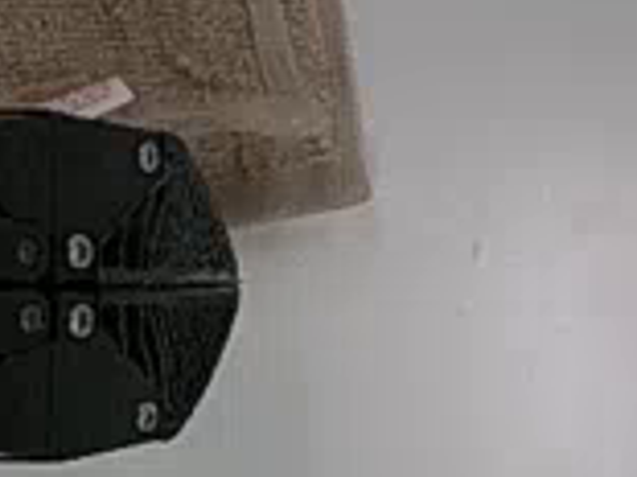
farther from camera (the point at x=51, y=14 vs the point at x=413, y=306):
the point at x=413, y=306
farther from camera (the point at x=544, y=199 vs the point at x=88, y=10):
the point at x=544, y=199
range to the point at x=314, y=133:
24.5 centimeters
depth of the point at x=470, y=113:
26.2 centimeters
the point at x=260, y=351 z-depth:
24.8 centimeters
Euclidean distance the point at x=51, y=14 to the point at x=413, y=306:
11.7 centimeters
